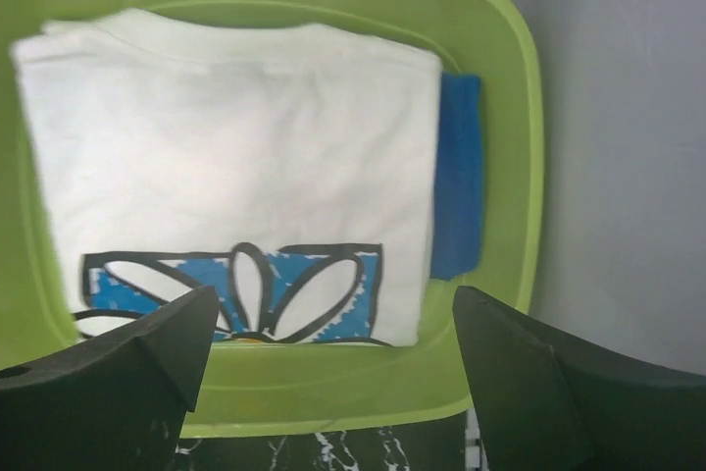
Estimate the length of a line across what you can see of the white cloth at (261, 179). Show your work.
Actual span ≈ 26.5 cm
Edge pixels: (35, 161), (432, 194)
Span in pixels = sqrt((432 - 35)^2 + (194 - 161)^2) = 398 px
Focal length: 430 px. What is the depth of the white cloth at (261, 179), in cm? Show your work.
Depth = focal length * actual span / span in pixels = 430 * 26.5 / 398 = 28.6 cm
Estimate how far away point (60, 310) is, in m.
0.304
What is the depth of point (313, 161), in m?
0.287
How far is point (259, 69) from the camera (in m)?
0.277
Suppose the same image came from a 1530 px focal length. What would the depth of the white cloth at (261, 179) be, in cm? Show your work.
Depth = focal length * actual span / span in pixels = 1530 * 26.5 / 398 = 101.9 cm
